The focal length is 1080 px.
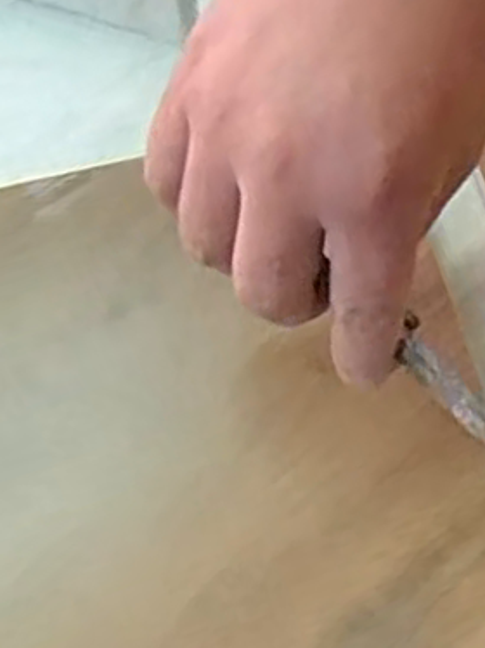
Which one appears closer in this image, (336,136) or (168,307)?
(336,136)

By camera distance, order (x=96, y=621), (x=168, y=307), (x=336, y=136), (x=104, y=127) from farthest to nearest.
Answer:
(x=104, y=127), (x=168, y=307), (x=96, y=621), (x=336, y=136)

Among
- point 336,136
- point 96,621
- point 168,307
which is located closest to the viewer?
point 336,136

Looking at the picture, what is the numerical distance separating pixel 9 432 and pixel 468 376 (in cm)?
16.7

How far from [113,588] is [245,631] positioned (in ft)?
0.157

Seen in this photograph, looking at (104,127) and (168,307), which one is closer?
(168,307)

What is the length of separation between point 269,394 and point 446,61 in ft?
0.488

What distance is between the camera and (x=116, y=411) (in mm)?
396

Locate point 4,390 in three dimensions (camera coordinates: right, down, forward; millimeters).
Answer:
(-88, 25, 404)

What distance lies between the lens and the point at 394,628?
34.4cm

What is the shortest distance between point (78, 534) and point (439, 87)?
19.5 centimetres

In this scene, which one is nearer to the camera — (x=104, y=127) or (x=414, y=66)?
(x=414, y=66)

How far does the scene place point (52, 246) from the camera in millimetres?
433

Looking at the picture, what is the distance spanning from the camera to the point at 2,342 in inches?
16.28

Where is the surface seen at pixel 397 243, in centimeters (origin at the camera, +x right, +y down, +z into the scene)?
(4.2, -2.2, 29.1)

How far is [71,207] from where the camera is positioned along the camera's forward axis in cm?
44.0

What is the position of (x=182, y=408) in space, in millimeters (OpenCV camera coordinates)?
(-22, 31, 394)

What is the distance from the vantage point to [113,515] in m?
0.376

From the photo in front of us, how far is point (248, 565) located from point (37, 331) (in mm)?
125

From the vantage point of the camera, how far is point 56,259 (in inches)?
16.92

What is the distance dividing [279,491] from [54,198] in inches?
6.14

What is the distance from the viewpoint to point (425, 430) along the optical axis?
375 mm

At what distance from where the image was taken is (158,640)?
1.146 feet
